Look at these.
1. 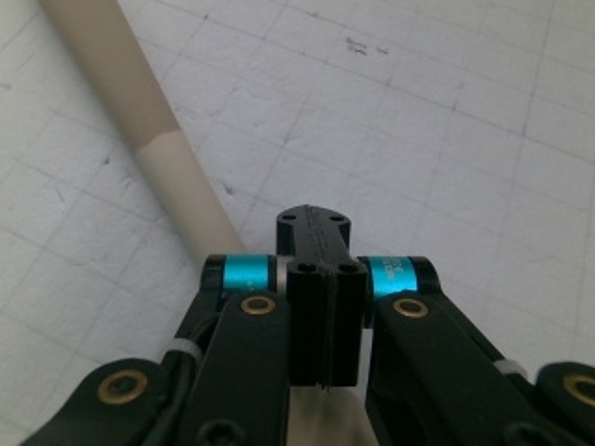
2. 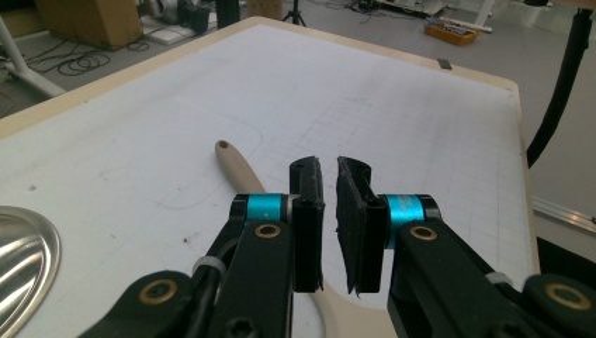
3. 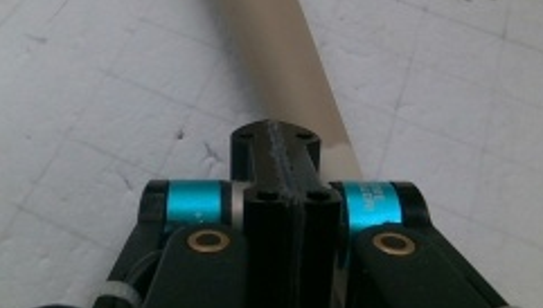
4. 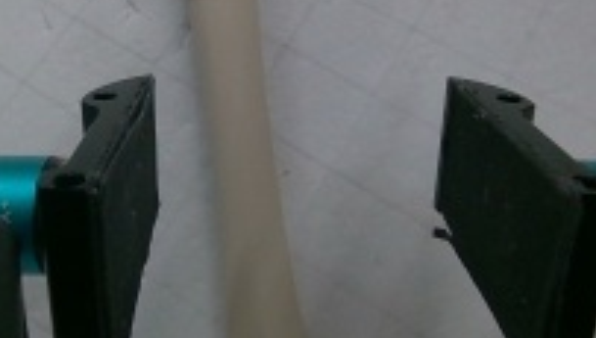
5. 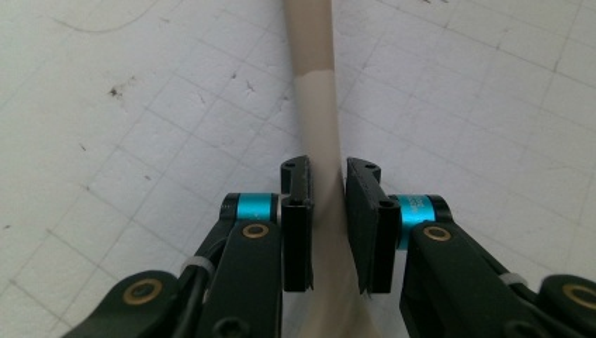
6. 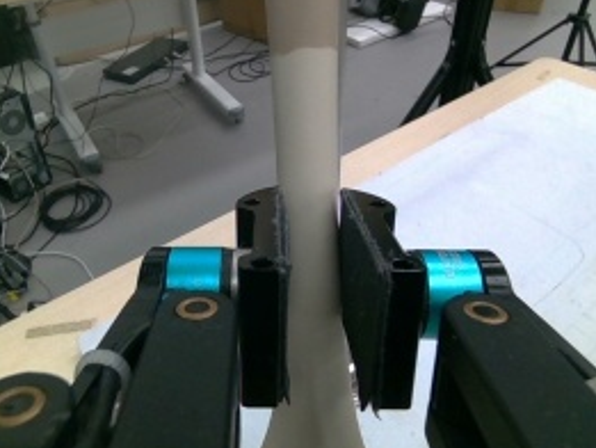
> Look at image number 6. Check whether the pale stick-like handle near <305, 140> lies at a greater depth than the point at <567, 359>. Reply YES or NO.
YES.
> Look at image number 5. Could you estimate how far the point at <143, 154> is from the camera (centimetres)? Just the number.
12.3
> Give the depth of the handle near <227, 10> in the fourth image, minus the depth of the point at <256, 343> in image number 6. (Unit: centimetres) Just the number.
7.1
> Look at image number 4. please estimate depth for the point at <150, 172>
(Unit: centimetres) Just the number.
9.5
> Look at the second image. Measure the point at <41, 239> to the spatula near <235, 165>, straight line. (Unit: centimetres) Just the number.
16.0
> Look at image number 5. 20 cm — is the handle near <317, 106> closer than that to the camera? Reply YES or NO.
YES.
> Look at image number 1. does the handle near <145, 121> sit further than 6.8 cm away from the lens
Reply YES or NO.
YES.
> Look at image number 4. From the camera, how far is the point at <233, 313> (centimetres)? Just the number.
13.2
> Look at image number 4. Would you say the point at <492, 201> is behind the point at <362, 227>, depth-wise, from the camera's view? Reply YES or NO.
NO.
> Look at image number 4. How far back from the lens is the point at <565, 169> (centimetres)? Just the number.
7.6
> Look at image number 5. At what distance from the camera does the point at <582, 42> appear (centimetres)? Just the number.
13.1
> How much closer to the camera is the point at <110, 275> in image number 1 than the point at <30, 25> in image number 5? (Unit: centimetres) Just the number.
3.8
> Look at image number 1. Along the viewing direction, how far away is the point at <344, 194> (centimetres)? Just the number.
12.4
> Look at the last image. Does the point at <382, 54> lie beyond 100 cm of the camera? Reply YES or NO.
YES.
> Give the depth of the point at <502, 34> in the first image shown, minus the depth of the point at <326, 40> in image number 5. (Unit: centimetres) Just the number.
3.6
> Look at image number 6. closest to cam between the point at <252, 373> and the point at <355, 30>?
point at <252, 373>
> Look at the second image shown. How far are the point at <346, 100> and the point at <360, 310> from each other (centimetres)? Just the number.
29.3
